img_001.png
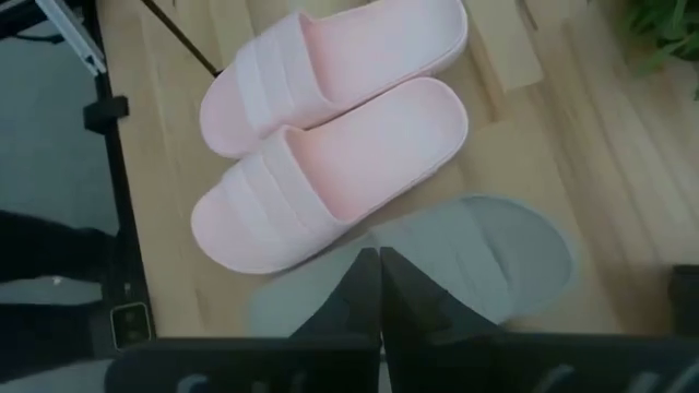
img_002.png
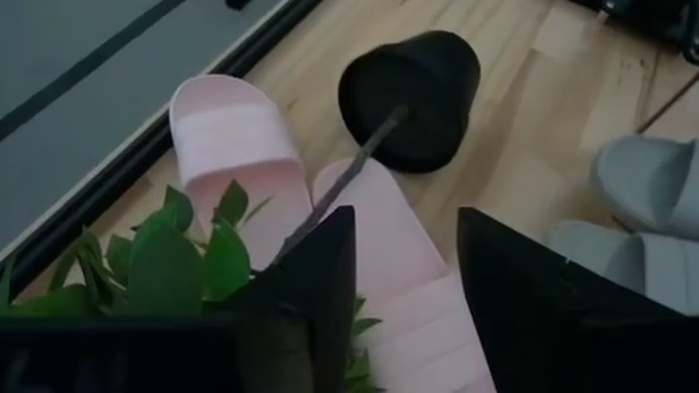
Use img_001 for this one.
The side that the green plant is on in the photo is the right.
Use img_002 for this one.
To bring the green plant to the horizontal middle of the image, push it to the right.
